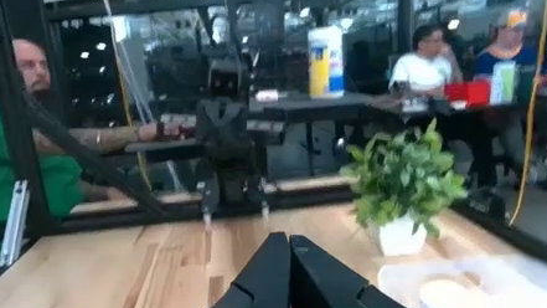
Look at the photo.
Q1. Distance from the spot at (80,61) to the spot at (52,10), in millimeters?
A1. around 570mm

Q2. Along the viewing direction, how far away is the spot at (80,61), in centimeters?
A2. around 365.1cm

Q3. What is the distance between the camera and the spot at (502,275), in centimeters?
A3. around 47.9cm

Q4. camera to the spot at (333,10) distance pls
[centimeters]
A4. around 384.2cm

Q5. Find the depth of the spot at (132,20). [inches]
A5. around 146.9in

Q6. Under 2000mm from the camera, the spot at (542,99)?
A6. no

